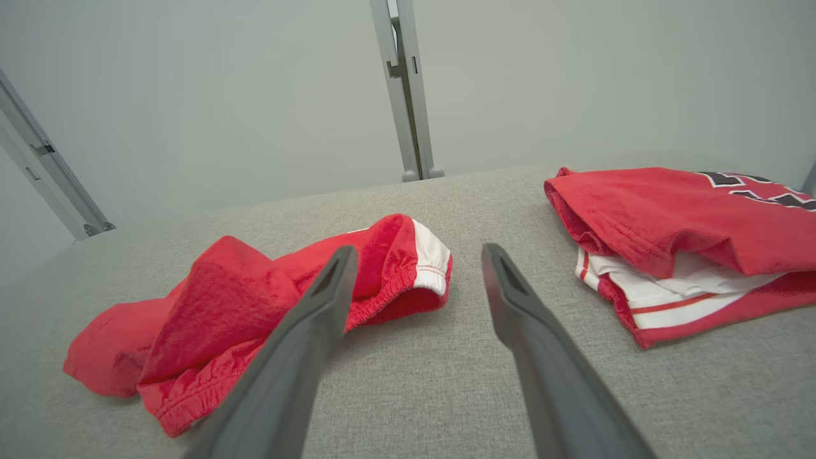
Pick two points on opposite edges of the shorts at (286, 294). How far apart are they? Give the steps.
Physical span ≈ 26.2 cm
Opposite edges: (91, 389), (425, 227)
Span in pixels = √((425 - 91)² + (389 - 227)²) = 371 px
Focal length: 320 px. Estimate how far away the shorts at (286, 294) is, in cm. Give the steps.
Distance from the camera = focal length × physical span / span in pixels = 320 × 26.2 / 371 = 22.6 cm
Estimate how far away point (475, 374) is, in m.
0.195
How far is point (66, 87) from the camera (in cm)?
75.9
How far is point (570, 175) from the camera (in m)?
0.310
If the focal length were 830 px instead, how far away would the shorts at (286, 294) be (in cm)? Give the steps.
Distance from the camera = focal length × physical span / span in pixels = 830 × 26.2 / 371 = 58.6 cm
